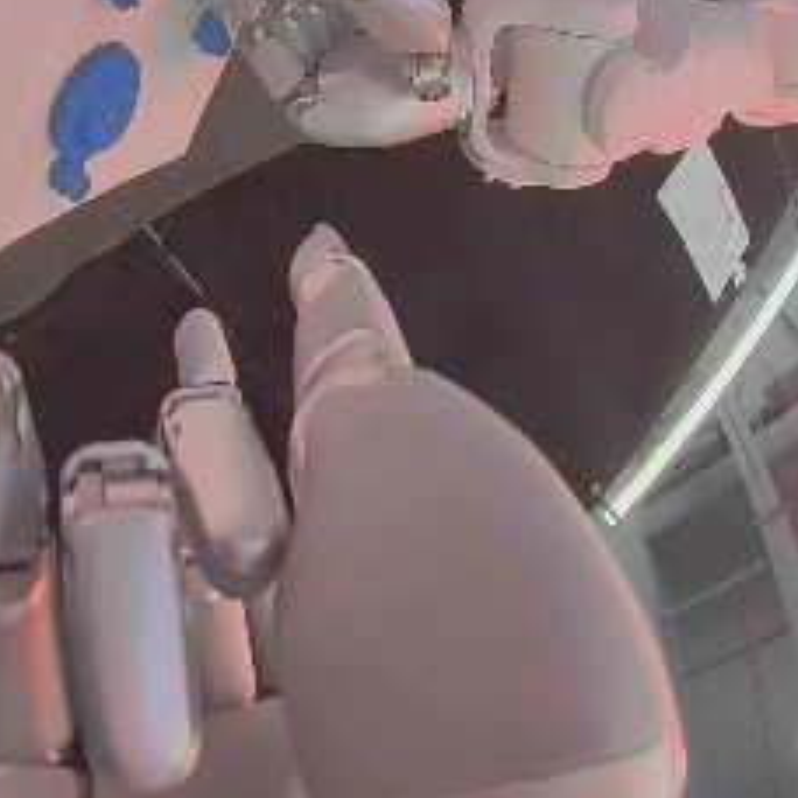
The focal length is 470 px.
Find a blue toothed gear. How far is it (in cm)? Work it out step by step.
Pixel: (92, 106)
Edge pixels: (53, 186), (124, 45)
Size in the image = √((124 - 53)² + (186 - 45)²) = 158 px
True size ≈ 7.7 cm
Depth = focal length · true size / size in the image = 470 · 7.7 / 158 = 22.9 cm
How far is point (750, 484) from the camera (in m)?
1.975
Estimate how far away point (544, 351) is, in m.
1.022
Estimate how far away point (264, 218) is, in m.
0.975
